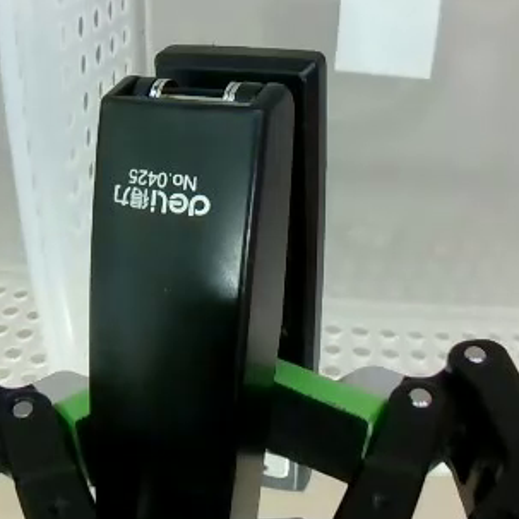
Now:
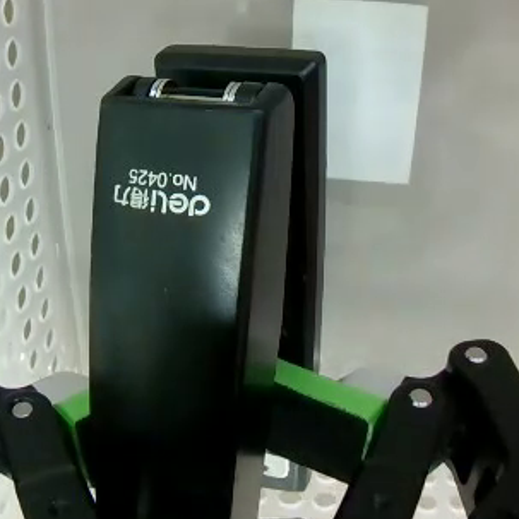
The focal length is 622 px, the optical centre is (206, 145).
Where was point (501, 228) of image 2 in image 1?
[501, 118]
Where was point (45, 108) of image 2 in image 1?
[140, 17]
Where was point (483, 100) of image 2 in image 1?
[487, 15]
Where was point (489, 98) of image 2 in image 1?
[491, 14]
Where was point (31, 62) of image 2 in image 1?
out of view
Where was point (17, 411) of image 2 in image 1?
on the gripper
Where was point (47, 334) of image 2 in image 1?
hidden
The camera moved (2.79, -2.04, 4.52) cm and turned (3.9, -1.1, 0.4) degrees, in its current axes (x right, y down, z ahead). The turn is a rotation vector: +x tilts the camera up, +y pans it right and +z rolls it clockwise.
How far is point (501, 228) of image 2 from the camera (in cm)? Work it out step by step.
Match in image 1: (501, 118)
Lens distortion: too large to triangulate
Depth by eye ≈ 16.6 cm
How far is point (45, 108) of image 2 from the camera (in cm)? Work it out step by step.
Match in image 1: (140, 17)
Lens distortion: small
With the camera's turn undone = (140, 17) rotated by (-3.9, 1.1, -0.4) degrees = (152, 61)
Shift in x = 152 − 45 = 107 px
Pixels from centre = 152 − 206 = -54 px
Depth = (focal length × move right − pixels from centre × move ahead) ÷ shift = (622 × 2.79 − (-54) × 4.52) ÷ 107 = (1735.38 − (-244.08)) ÷ 107 = 1979.46 ÷ 107 = 18.5 cm
